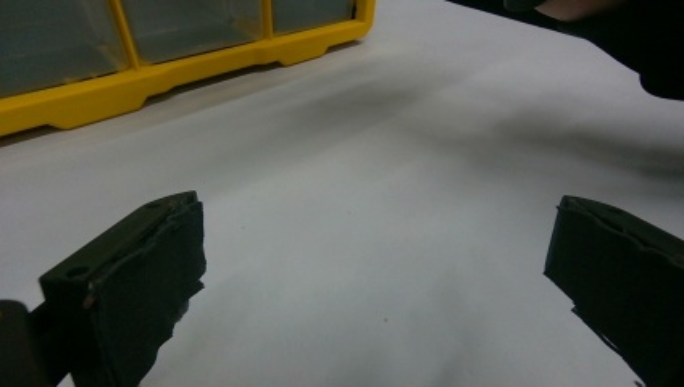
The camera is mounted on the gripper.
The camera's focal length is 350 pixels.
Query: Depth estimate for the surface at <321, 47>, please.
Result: About 14.4 inches.
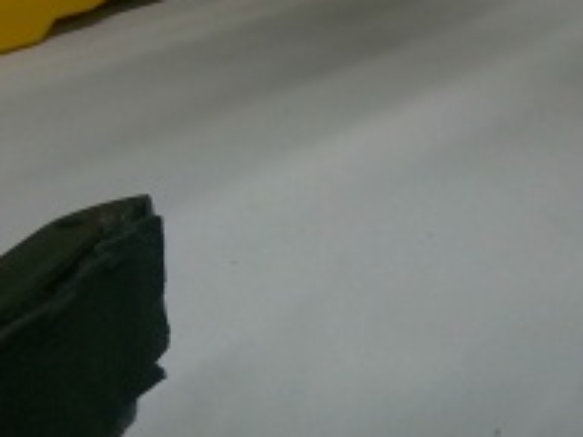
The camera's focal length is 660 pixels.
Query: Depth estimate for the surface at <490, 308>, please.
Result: About 7.0 inches.
